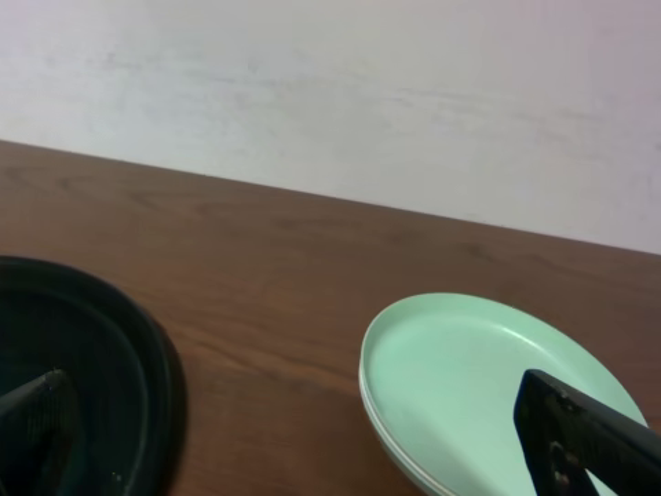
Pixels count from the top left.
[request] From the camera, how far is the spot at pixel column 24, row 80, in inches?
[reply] ~23.8 in.
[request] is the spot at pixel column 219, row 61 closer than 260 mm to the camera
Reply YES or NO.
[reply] NO.
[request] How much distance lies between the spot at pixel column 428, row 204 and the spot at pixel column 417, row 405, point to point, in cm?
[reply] ~34.9 cm.
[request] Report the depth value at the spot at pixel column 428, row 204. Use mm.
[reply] ~612 mm.
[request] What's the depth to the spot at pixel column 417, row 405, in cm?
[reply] ~31.3 cm.
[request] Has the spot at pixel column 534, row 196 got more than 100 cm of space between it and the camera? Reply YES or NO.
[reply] NO.
